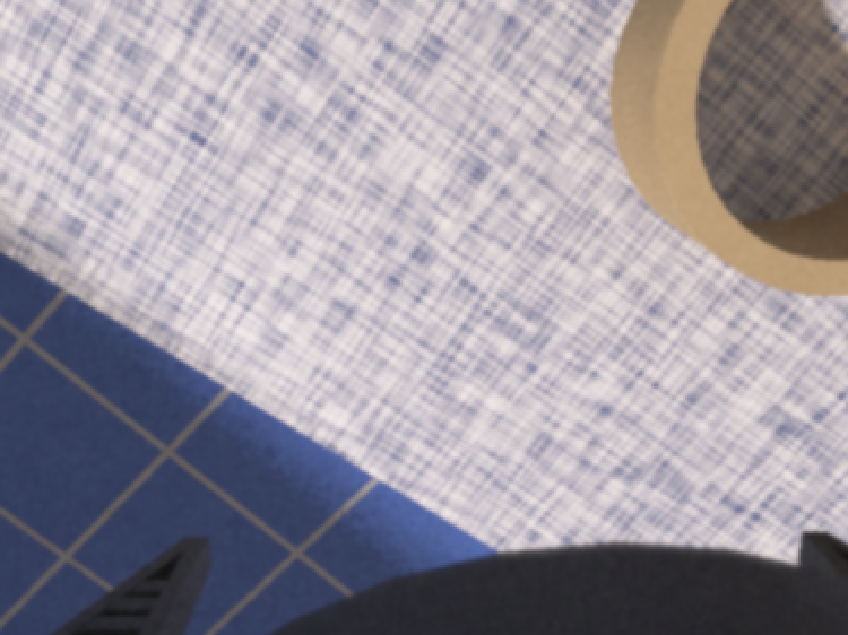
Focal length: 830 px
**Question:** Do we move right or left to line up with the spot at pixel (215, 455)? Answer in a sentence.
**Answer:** Aligning the TCP with the spot at pixel (215, 455) requires a shift to the left.

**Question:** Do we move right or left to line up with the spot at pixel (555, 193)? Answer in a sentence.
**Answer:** Aligning the TCP with the spot at pixel (555, 193) requires a shift to the right.

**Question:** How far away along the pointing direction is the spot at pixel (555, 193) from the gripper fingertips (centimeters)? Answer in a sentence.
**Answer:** In the gripper's forward direction, the gap from the tips to the spot at pixel (555, 193) measures 14.6 cm.

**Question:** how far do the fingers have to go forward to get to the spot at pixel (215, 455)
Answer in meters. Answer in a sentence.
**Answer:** Along where the gripper points, the separation between its tips and the spot at pixel (215, 455) is 0.149 m.

